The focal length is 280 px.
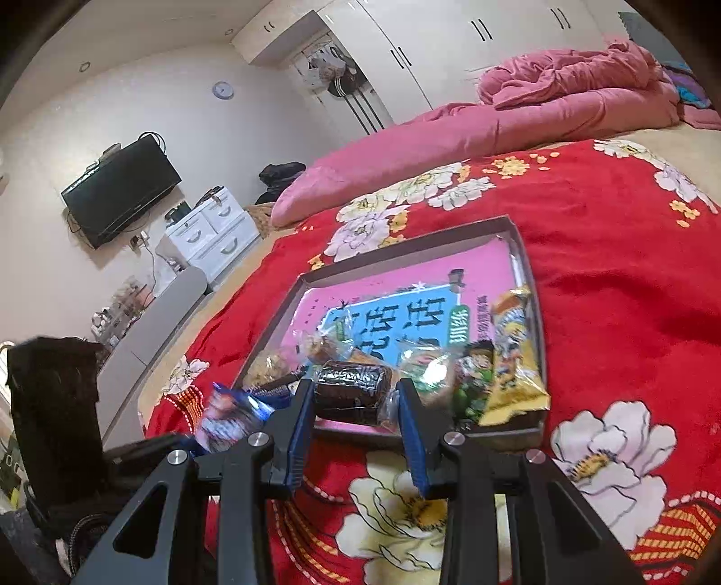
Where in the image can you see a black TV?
[119,191]

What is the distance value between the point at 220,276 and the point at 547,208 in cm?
162.0

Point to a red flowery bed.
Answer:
[608, 279]

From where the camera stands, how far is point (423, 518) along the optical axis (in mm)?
129

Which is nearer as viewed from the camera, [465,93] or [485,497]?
[485,497]

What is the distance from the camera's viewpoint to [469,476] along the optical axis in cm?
6.0

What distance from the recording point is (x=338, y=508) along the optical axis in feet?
0.53

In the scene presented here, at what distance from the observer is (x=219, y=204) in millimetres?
1502

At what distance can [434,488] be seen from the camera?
0.06m

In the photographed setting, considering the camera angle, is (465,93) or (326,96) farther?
(326,96)

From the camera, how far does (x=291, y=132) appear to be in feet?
8.05

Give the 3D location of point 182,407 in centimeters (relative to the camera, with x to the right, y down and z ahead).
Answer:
(-27.8, 14.8, 35.8)

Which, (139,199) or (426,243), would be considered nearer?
(426,243)

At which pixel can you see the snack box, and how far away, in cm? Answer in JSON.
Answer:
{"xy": [405, 251], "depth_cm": 32.9}

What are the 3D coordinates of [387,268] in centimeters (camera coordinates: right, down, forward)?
(3.8, -5.8, 34.4)

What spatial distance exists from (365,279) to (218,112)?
8.451 feet

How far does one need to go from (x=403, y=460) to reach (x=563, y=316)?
160 millimetres

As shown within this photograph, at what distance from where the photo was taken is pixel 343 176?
2.221ft

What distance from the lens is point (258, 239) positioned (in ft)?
5.63

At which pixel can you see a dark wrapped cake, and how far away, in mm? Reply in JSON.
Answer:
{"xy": [349, 391], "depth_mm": 107}

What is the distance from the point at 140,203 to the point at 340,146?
8.593 ft
